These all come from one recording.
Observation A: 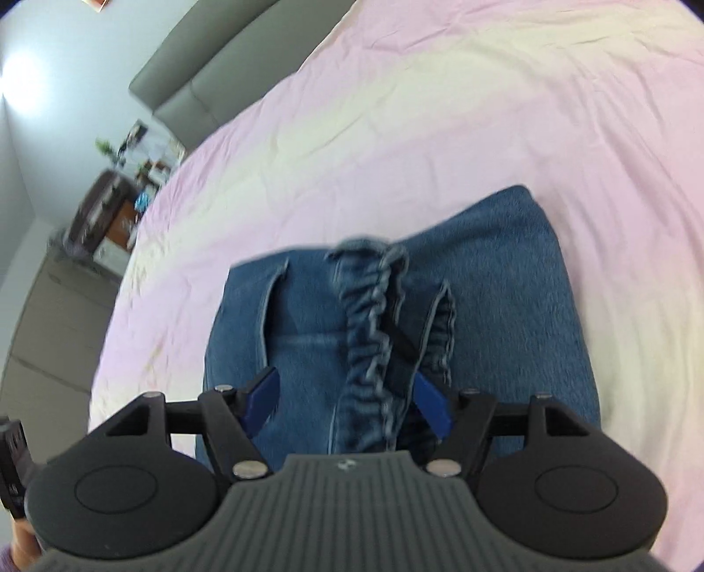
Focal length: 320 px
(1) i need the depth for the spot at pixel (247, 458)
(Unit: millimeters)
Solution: 62
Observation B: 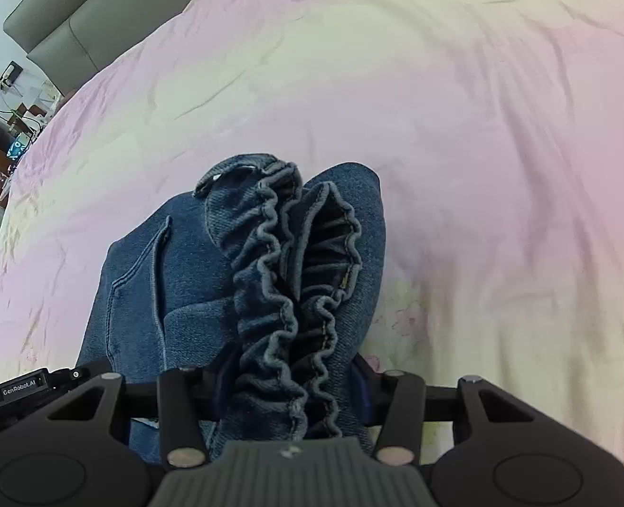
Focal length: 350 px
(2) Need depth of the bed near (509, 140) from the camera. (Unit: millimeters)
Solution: 281
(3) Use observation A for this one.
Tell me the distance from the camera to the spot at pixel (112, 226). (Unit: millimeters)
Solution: 1608
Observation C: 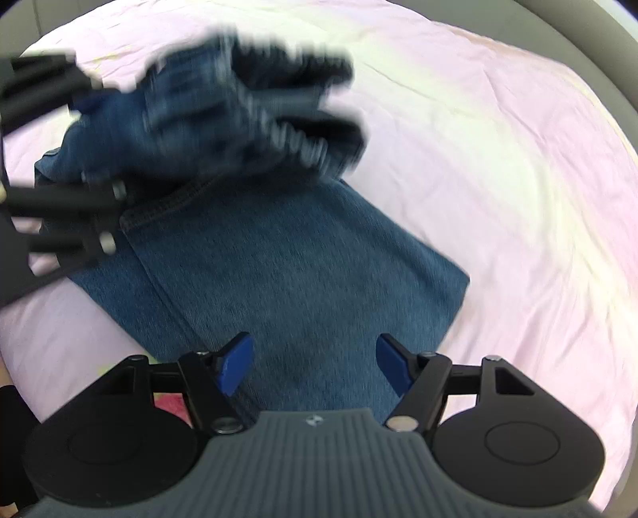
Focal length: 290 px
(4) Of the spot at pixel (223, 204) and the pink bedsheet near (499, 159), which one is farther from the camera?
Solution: pink bedsheet near (499, 159)
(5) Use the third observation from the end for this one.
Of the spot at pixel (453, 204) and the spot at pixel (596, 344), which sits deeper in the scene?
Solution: spot at pixel (453, 204)
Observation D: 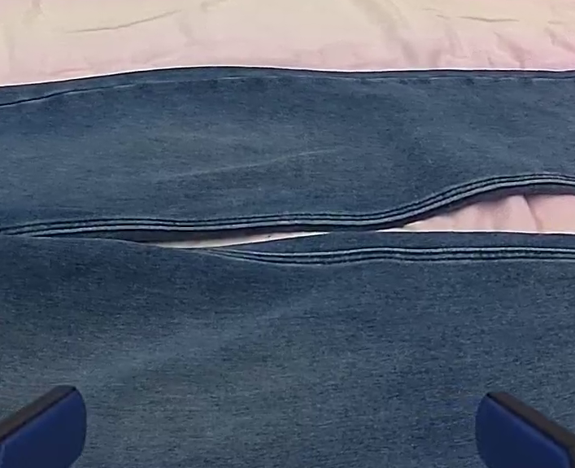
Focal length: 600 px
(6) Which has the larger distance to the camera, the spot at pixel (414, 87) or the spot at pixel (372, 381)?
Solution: spot at pixel (414, 87)
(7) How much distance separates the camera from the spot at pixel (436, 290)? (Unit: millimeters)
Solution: 399
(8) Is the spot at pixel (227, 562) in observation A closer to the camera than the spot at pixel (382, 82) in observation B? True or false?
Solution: true
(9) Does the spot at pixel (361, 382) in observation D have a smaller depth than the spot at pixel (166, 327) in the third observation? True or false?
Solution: false
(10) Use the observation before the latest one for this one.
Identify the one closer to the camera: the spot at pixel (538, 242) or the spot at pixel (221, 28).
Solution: spot at pixel (538, 242)
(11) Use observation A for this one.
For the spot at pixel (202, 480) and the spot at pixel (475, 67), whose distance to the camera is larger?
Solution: spot at pixel (475, 67)
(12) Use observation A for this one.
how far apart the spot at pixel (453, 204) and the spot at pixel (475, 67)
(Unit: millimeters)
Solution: 246
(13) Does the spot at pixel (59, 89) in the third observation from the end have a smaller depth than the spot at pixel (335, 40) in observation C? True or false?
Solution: false
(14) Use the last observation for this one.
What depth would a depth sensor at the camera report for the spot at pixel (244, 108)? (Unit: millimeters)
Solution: 565
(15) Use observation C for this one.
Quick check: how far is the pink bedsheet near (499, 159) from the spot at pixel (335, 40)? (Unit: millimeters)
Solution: 350
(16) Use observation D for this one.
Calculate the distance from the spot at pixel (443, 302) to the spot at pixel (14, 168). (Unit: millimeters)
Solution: 396
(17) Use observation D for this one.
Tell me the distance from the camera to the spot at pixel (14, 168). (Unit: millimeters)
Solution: 525
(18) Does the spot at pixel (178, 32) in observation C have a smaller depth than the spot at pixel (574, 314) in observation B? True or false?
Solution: false
